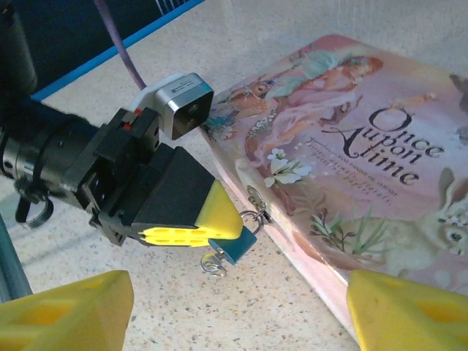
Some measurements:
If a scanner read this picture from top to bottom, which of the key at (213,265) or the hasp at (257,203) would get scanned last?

The key.

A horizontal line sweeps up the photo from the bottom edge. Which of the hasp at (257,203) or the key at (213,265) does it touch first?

The key.

